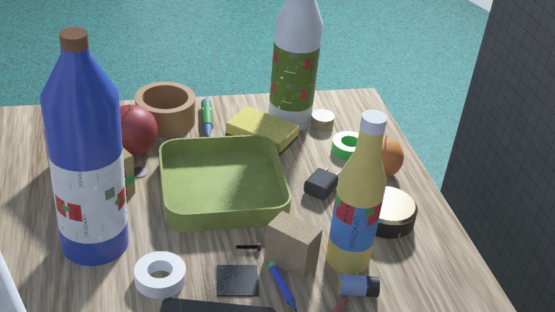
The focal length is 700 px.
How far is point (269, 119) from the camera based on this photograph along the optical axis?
1.167 meters

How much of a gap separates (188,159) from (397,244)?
352mm

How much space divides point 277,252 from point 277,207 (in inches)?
3.26

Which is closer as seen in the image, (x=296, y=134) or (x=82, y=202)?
(x=82, y=202)

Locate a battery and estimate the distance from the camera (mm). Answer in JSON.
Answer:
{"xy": [359, 285], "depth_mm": 881}

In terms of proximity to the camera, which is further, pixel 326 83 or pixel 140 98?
pixel 326 83

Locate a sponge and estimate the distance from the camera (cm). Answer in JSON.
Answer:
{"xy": [263, 127], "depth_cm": 114.5}

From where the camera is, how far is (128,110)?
41.94 inches

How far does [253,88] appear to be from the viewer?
2.893 metres

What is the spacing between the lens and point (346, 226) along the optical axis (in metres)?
0.883

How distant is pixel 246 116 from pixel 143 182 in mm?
219

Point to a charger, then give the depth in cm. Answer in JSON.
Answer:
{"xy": [321, 184], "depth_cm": 104.0}

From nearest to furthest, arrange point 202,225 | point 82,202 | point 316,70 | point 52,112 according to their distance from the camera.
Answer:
1. point 52,112
2. point 82,202
3. point 202,225
4. point 316,70

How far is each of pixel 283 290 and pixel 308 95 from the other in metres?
0.391

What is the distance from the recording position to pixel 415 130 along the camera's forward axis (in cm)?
272.5

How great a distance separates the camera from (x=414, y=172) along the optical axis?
1123 millimetres

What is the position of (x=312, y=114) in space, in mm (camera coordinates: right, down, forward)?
(60, -72, 1200)

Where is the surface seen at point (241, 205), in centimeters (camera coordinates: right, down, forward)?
(-5.2, 7.2, 102.0)

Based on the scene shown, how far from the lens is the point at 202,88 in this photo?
285.7 centimetres

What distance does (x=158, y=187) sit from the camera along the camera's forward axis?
1043 mm

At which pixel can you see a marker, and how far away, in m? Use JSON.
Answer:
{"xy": [207, 116], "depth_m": 1.173}
